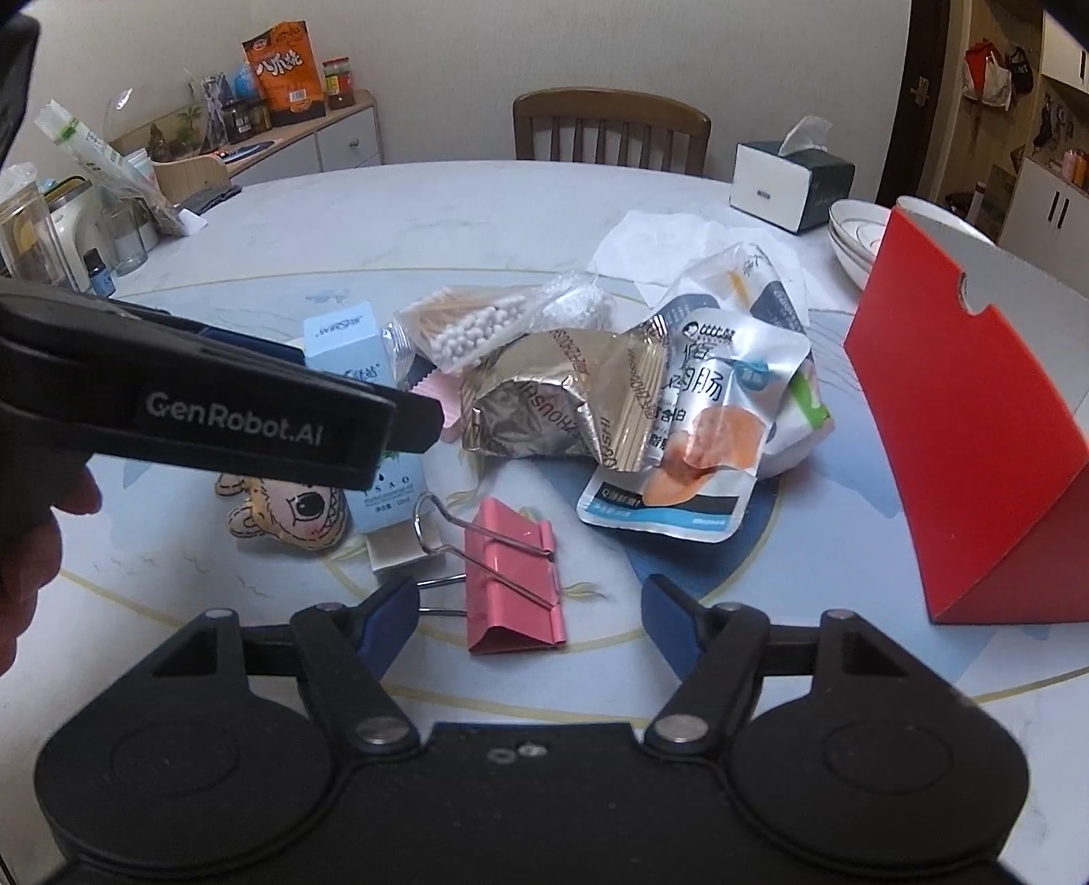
required jaw opening for the foil packet at (561,391):
2.2 inches
the white bowl at (913,201) distance from the pink binder clip at (512,585):
17.2 inches
3D dist the foil packet at (561,391) to the red box at (958,382):
7.1 inches
the foil packet at (561,391) vs the white bowl at (913,201) nearer:
the foil packet
estimated depth of the pink binder clip at (512,585):
6.4 inches
the foil packet at (561,391) max extent:
3.2 inches
